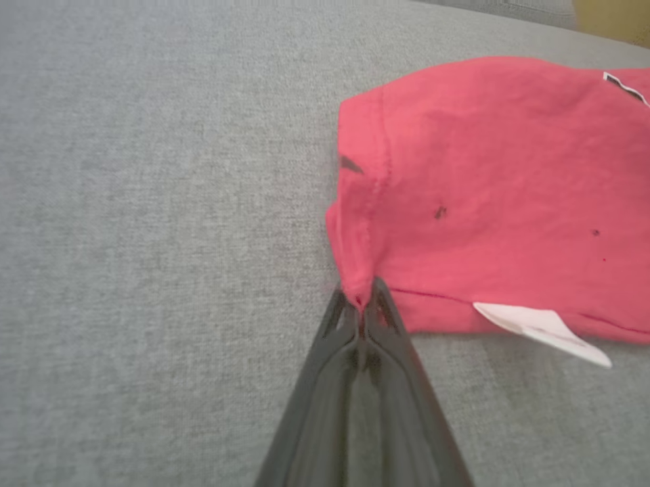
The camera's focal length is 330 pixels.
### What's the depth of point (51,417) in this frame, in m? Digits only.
0.085

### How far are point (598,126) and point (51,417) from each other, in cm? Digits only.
21.9

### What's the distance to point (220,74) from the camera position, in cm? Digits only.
16.3

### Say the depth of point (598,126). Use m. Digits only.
0.135

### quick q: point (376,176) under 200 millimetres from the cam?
yep

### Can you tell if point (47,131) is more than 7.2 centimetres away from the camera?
yep

